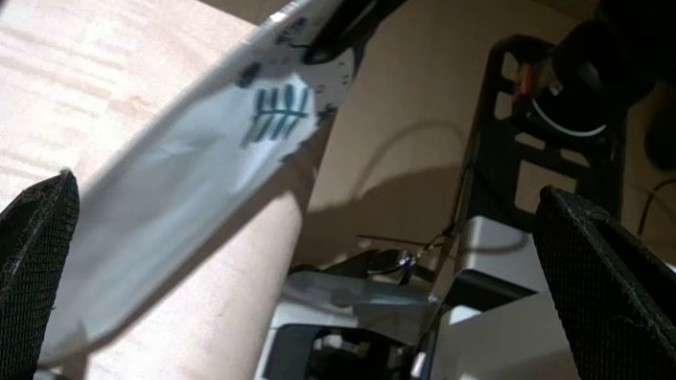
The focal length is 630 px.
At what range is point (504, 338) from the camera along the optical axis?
0.431 meters

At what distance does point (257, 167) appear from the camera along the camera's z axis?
0.249 m

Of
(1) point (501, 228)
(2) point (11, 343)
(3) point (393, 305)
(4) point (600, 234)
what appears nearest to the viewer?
(2) point (11, 343)

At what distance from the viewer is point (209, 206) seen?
9.55 inches

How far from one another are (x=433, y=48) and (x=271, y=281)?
121.5 cm

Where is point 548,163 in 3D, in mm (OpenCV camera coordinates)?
(196, -24, 621)

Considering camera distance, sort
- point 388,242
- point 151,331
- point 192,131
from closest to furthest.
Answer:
point 192,131
point 151,331
point 388,242

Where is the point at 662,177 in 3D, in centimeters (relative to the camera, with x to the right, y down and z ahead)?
(77.9, -2.7, 162.6)

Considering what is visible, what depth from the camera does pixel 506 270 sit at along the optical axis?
549 millimetres

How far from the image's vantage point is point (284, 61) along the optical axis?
0.224m

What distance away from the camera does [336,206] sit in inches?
48.35

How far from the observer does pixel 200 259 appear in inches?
12.69

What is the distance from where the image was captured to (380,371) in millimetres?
927

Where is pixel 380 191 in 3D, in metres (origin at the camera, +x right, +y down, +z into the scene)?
(0.080, 0.006, 1.279)

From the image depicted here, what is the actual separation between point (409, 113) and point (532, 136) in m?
0.760

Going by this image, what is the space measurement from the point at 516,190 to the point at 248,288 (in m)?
0.343

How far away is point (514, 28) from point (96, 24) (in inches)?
55.11

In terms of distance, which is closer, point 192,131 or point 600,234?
point 600,234

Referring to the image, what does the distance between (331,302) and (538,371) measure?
50.1 centimetres

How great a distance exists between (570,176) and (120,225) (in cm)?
50.3

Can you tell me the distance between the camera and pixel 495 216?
57.3 cm

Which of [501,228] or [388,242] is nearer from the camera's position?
[501,228]

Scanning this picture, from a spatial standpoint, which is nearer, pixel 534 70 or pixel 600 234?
pixel 600 234
